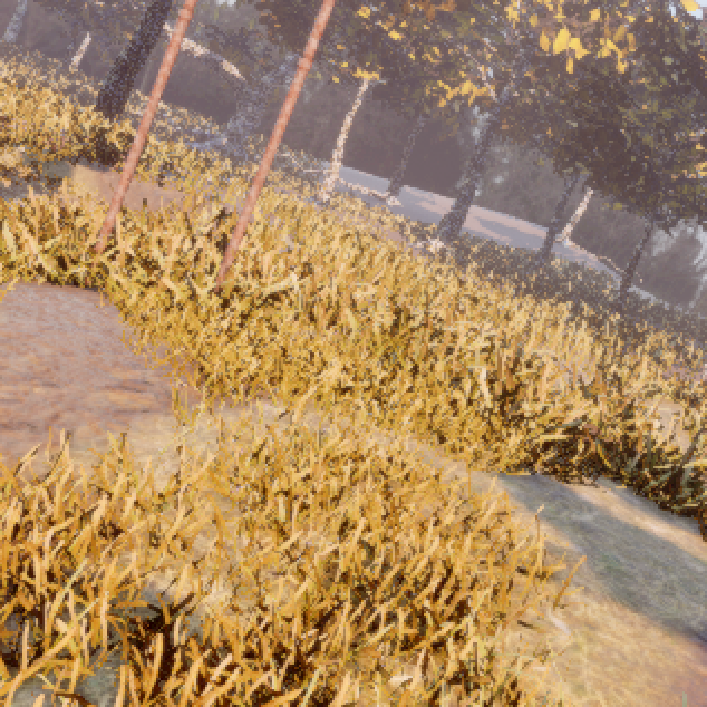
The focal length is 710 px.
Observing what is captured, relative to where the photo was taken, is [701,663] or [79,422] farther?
[79,422]

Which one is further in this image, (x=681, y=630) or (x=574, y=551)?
(x=574, y=551)

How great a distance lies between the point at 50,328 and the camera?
8.77 m

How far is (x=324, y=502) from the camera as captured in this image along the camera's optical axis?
5680 mm

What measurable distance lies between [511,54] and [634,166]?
1021 inches

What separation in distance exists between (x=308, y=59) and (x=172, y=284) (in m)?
3.83

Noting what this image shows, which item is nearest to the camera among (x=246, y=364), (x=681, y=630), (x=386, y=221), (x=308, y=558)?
(x=308, y=558)

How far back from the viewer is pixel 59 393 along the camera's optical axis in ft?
23.9

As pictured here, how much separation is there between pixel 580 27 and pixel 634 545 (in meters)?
47.8

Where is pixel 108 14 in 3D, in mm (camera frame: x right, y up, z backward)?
(-25308, 36330, -80604)

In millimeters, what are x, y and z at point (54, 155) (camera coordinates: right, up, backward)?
(-8646, 5979, -22998)

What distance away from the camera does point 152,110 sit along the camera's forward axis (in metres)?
11.6

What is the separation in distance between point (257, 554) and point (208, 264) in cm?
801

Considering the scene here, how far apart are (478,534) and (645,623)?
1.63 m

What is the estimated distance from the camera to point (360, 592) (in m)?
4.98

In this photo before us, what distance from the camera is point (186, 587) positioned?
4.66m

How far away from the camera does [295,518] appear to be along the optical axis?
5.29 meters

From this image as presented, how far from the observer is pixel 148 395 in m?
7.68

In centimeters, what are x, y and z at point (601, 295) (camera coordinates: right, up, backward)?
(1869, 435, -5095)

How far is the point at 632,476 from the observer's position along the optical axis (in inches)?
389

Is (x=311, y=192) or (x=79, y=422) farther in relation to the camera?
(x=311, y=192)

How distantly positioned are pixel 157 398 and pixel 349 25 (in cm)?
4791

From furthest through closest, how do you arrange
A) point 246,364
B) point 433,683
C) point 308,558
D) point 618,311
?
point 618,311
point 246,364
point 308,558
point 433,683
